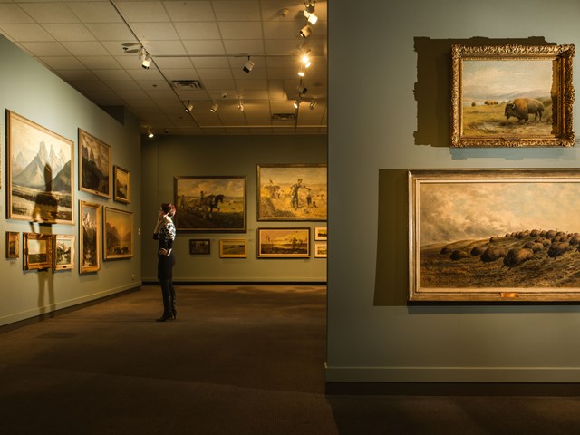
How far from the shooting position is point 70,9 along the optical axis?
869cm

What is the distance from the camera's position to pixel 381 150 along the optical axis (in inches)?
198

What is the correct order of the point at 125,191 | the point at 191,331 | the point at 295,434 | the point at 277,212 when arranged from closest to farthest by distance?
the point at 295,434 < the point at 191,331 < the point at 125,191 < the point at 277,212

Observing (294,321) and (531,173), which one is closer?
(531,173)

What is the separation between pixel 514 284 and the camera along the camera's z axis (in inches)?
196

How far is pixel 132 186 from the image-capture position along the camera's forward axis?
1550 cm

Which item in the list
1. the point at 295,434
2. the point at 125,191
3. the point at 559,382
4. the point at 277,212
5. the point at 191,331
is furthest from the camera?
the point at 277,212

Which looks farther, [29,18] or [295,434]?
[29,18]

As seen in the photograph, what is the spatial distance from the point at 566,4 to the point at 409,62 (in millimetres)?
1656

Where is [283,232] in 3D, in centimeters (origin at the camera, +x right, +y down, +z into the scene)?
(-25, 55, 1866)

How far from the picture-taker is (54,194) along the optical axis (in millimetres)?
10211

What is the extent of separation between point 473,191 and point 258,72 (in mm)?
7997

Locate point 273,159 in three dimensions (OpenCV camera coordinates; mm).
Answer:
(-622, -2135, 18875)

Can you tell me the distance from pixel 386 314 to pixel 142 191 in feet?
50.4

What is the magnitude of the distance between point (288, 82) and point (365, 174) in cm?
828

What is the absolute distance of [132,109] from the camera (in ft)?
50.3

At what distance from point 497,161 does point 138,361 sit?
4856mm

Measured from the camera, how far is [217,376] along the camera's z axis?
5.75 m

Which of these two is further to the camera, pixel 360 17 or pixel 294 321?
pixel 294 321

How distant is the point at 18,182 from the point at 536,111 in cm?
812

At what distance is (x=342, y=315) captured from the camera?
5.02 m

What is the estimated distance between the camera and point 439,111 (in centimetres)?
504

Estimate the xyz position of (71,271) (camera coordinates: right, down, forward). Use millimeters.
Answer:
(-4742, 1168, 11023)
